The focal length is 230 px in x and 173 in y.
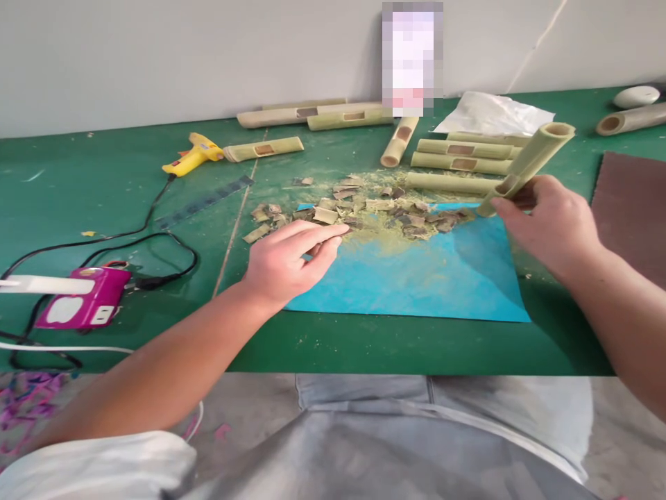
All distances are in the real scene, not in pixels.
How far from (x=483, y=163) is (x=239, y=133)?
0.479 m

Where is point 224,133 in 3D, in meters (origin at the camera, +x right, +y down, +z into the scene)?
(-0.223, -0.322, 0.510)

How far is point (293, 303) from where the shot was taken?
0.291 metres

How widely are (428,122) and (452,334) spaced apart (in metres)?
0.477

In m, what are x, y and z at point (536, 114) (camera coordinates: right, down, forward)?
(0.351, -0.311, 0.344)

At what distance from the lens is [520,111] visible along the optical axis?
1.146 feet

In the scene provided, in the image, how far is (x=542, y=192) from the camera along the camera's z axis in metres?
0.200

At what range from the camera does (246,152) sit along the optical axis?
16.62 inches

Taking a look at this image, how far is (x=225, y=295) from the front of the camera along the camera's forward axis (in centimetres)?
25.1

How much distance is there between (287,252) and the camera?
0.686 ft

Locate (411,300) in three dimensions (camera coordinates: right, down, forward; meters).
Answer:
(0.094, 0.080, 0.259)

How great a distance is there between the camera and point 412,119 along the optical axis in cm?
38.3

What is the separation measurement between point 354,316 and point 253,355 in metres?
0.129

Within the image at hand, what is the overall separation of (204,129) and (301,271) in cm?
54.4

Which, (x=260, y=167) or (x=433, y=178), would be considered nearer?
(x=433, y=178)

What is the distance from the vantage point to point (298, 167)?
1.348 feet

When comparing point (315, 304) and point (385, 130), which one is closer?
point (315, 304)

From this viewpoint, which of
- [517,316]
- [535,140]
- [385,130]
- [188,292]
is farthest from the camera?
[385,130]

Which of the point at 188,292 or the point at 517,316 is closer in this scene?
the point at 517,316

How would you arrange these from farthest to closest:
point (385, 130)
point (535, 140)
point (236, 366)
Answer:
1. point (385, 130)
2. point (236, 366)
3. point (535, 140)

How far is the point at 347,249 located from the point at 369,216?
0.074m

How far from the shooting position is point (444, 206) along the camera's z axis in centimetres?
30.9

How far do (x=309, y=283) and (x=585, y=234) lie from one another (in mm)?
271
